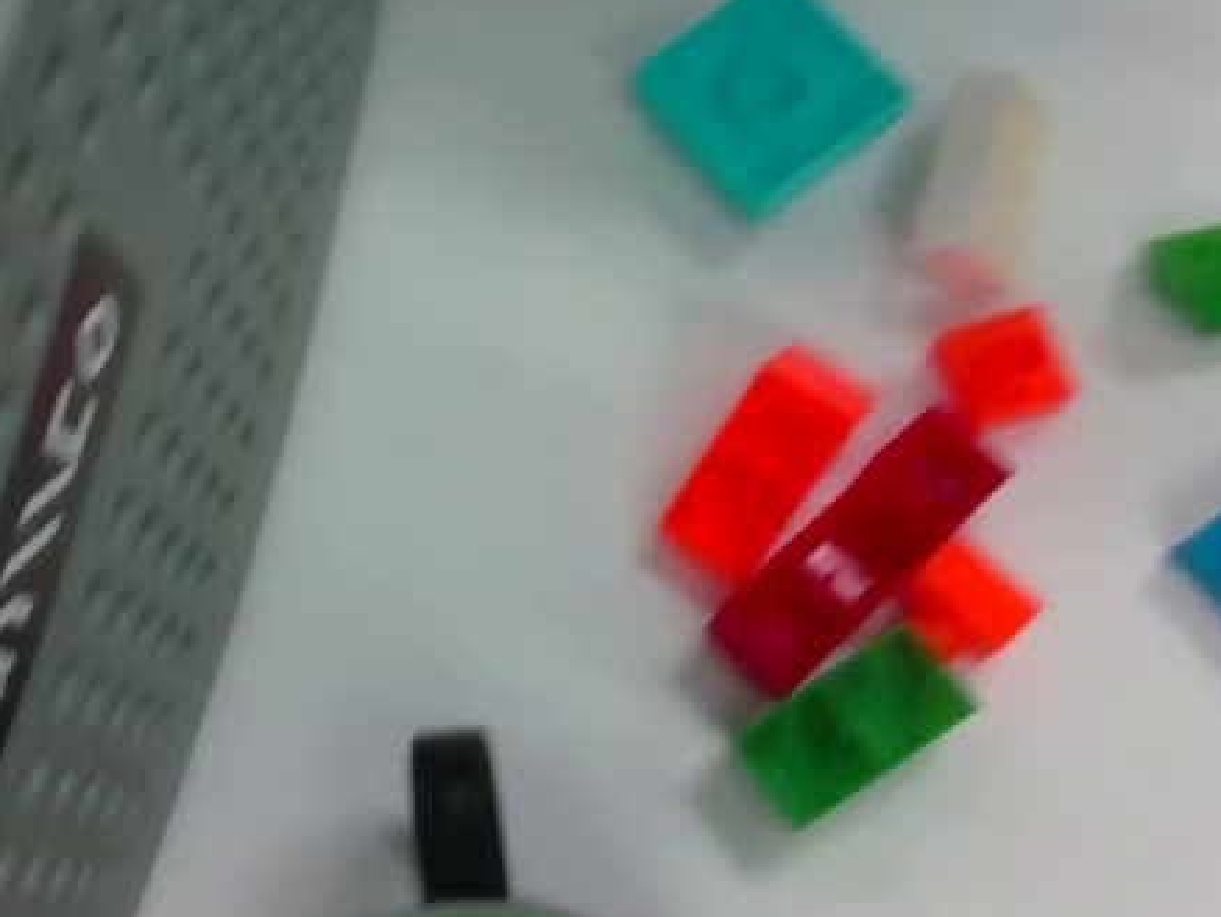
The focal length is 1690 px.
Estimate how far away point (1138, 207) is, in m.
0.276
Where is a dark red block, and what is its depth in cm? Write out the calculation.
Pixel: (820, 589)
Opposite edges: (738, 668), (969, 438)
Size in pixels = sqrt((969 - 738)^2 + (668 - 438)^2) = 326 px
Actual size ≈ 5.0 cm
Distance from the camera = focal length * actual size / size in pixels = 1690 * 5.0 / 326 = 25.9 cm
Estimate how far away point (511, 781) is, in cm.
26.0
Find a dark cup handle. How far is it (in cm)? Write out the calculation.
Pixel: (461, 862)
Opposite edges: (416, 821), (496, 813)
Size in pixels = sqrt((496 - 416)^2 + (821 - 813)^2) = 80 px
Actual size ≈ 1.0 cm
Distance from the camera = focal length * actual size / size in pixels = 1690 * 1.0 / 80 = 21.1 cm
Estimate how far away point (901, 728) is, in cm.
24.8
